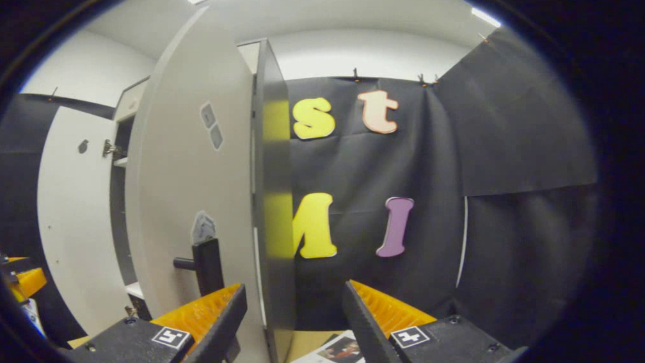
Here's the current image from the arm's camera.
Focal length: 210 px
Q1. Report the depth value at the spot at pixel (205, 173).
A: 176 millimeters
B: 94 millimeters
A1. A: 176 millimeters

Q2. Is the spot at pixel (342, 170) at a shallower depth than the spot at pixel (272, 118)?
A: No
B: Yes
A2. A: No

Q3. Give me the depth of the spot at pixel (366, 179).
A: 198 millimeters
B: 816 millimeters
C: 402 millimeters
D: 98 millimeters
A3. B: 816 millimeters

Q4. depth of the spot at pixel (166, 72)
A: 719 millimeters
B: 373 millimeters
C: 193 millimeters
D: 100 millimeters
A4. D: 100 millimeters

